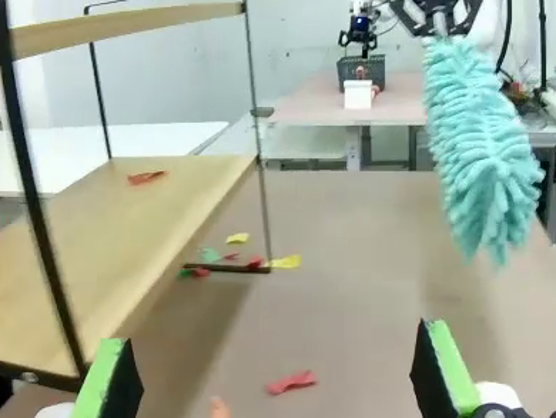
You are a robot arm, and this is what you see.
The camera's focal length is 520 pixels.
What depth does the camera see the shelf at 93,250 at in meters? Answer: 0.40
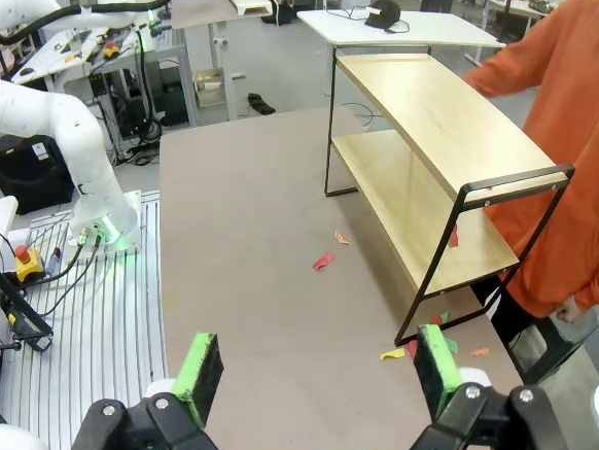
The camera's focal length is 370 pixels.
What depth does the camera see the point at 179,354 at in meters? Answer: 0.60
